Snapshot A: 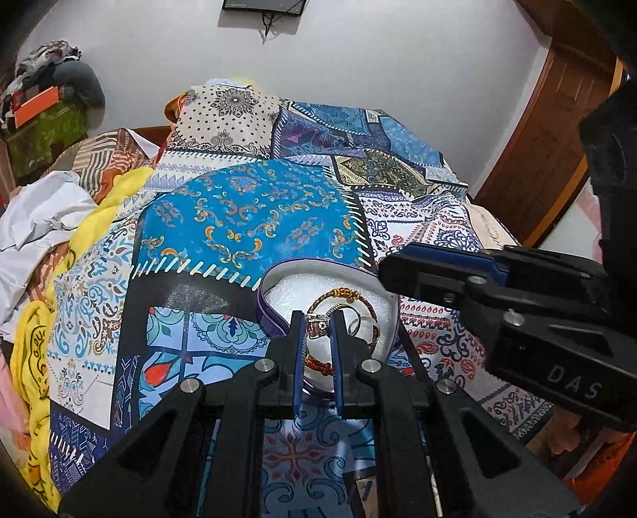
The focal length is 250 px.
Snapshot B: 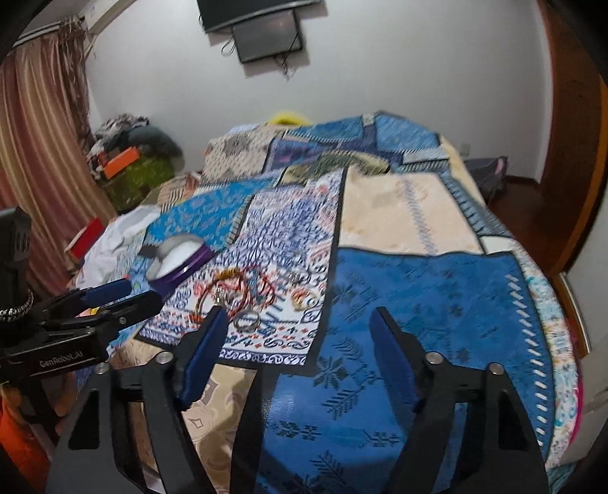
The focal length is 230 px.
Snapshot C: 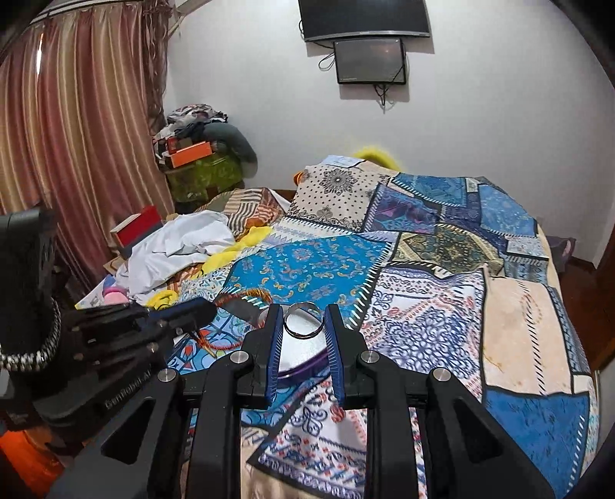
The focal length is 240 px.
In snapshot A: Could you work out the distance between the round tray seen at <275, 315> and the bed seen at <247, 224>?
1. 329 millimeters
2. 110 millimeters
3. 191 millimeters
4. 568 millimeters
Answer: 2
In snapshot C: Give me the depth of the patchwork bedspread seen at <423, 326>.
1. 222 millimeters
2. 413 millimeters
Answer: 1
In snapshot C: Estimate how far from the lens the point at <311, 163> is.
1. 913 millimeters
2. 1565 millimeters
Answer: 2
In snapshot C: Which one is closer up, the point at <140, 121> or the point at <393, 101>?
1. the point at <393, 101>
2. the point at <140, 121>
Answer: 1
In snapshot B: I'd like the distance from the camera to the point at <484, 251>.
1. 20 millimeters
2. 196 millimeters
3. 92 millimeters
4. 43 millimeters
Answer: 2
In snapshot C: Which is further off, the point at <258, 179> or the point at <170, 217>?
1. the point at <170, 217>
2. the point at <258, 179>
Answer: 2
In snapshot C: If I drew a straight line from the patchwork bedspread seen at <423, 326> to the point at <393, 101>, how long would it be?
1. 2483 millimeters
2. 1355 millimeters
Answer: 2
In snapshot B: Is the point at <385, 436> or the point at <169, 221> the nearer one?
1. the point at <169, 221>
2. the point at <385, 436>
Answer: 2
